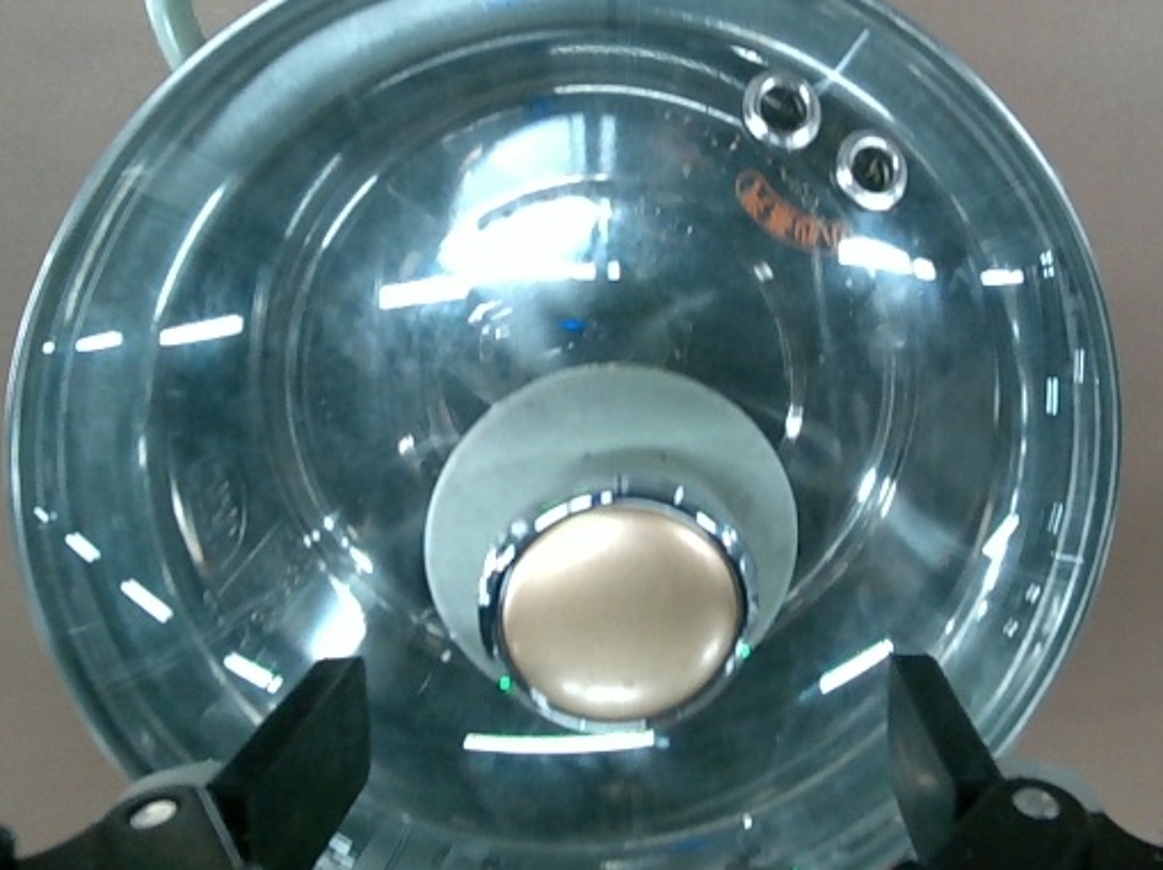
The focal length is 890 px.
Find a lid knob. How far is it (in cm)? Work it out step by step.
Location: (615, 608)
Endpoints: (532, 696), (704, 533)
Size in pixels = √((704 - 532)² + (696 - 533)²) = 237 px
Real size ≈ 4.0 cm
Distance = focal length × real size / size in pixels = 890 × 4.0 / 237 = 15.0 cm
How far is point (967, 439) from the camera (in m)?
0.22
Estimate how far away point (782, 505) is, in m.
0.18
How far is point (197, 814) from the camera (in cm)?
10.3
